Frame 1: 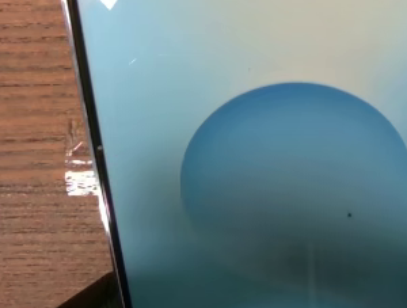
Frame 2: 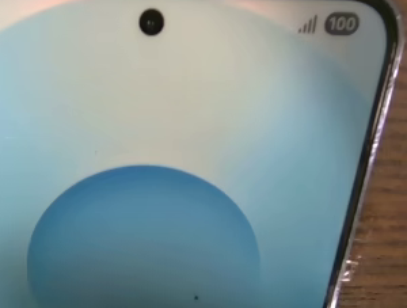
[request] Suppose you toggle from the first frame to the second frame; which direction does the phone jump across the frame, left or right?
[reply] left
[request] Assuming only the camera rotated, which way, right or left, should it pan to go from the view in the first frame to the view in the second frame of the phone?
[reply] right
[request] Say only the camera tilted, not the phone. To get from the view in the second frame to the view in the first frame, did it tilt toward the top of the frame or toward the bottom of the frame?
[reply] toward the bottom of the frame
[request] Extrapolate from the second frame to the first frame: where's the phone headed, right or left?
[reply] right
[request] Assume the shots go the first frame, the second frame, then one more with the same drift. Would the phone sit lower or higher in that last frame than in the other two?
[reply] lower
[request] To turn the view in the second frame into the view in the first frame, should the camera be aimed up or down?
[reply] down
